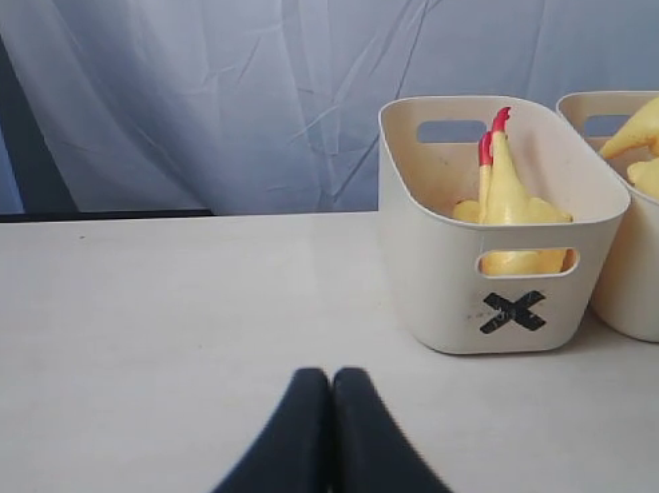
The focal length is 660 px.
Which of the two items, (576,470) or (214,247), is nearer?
(576,470)

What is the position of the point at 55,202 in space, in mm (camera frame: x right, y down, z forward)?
(-443, -71, 1066)

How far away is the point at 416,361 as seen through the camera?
1.863 feet

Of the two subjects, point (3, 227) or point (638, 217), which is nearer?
point (638, 217)

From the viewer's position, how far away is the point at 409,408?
0.52m

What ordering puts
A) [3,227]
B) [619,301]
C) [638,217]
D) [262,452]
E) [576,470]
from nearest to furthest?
[262,452] → [576,470] → [638,217] → [619,301] → [3,227]

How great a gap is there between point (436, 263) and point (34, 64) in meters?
0.65

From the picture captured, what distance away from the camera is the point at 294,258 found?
68.7 cm

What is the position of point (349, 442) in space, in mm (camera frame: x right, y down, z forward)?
(3, 26, 89)

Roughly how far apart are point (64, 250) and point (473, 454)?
45.3cm

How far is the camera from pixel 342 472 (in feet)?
0.28

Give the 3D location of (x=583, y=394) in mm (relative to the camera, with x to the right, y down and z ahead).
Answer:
(207, 121, 543)

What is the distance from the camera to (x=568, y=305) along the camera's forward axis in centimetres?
54.5

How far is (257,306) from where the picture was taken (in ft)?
2.04

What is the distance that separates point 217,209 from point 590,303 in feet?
1.88

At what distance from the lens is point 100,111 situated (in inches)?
36.37

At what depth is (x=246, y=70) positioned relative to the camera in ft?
2.69

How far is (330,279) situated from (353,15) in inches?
12.88

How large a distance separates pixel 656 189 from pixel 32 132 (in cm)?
83.4

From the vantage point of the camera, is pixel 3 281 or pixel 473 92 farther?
pixel 473 92

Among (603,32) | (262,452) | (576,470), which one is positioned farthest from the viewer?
(603,32)

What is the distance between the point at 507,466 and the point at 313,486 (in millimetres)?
443

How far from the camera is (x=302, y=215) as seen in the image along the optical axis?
2.478ft
